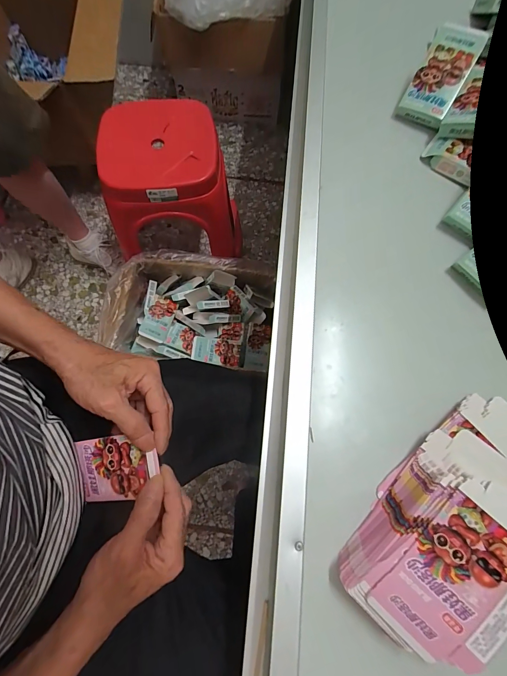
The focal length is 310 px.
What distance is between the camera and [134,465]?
1.059 ft

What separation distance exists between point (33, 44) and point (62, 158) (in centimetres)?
34.7

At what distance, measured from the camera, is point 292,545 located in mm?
298

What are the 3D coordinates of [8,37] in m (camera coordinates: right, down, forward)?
(-0.752, -0.921, 0.940)

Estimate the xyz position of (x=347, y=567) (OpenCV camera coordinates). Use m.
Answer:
(0.080, 0.197, 0.275)

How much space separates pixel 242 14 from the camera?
3.138 ft

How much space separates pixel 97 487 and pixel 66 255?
1.094m

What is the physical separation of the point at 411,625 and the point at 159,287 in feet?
2.635

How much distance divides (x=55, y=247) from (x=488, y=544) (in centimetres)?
140.4

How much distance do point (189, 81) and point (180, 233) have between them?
59.6cm

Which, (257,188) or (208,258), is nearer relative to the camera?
(208,258)

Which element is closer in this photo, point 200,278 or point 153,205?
point 153,205

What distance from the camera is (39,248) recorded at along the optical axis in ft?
3.844

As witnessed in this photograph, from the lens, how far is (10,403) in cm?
28.7

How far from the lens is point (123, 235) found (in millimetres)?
796

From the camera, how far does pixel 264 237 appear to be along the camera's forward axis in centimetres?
120.8

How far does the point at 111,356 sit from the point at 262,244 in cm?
98.1

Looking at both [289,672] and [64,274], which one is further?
[64,274]

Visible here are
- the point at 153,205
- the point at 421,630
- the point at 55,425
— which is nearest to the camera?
the point at 421,630

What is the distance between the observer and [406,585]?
0.820 feet

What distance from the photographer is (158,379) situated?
0.325 meters

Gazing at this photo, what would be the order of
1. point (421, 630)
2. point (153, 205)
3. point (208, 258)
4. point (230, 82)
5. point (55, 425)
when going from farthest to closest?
point (230, 82) → point (208, 258) → point (153, 205) → point (55, 425) → point (421, 630)

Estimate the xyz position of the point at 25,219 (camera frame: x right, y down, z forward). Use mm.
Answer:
(-894, -463, 1211)
